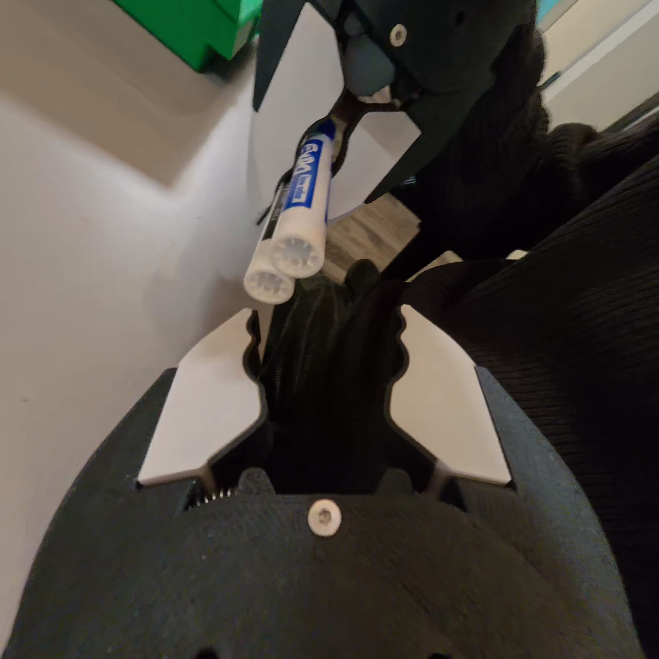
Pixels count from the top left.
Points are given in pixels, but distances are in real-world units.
Query: Estimate the distance that separates the spot at pixel [231, 483] and the spot at pixel [204, 289]. Use a full sentence.
Result: The direct distance between the spot at pixel [231, 483] and the spot at pixel [204, 289] works out to 4.9 in.
Query: distance between the spot at pixel [246, 576] and the spot at pixel [105, 429]? Use a full sentence.
Result: A straight line from the spot at pixel [246, 576] to the spot at pixel [105, 429] would be 4.2 in long.
Query: Okay, the spot at pixel [105, 429] versus the spot at pixel [230, 437]: which one's closer to the camera? Use a full sentence.
Result: Out of the spot at pixel [105, 429] and the spot at pixel [230, 437], closest to the camera is the spot at pixel [230, 437].
Query: From where this photo was taken, how far away is the spot at pixel [330, 268]? Use a full sentence.
Result: In this image, the depth of the spot at pixel [330, 268] is roughly 55.8 in.
Query: How far is the spot at pixel [231, 483] from where the picture was taken? Use a full sentence.
Result: Looking through the camera, the spot at pixel [231, 483] is about 2.7 in away.
Query: Depth estimate for the spot at pixel [246, 576], please. Use a full sentence.
Result: From where the picture was taken, the spot at pixel [246, 576] is about 1.7 in away.
Query: Between the spot at pixel [230, 437] and the spot at pixel [330, 268], how far is it? Use a full sentence.
Result: The vector from the spot at pixel [330, 268] to the spot at pixel [230, 437] has a length of 54.8 in.
Query: I'm trying to figure out if the spot at pixel [204, 289] or the spot at pixel [370, 69] is closer to the camera. Which? Use a full sentence.
Result: Of the spot at pixel [204, 289] and the spot at pixel [370, 69], the camera is closer to the spot at pixel [370, 69].
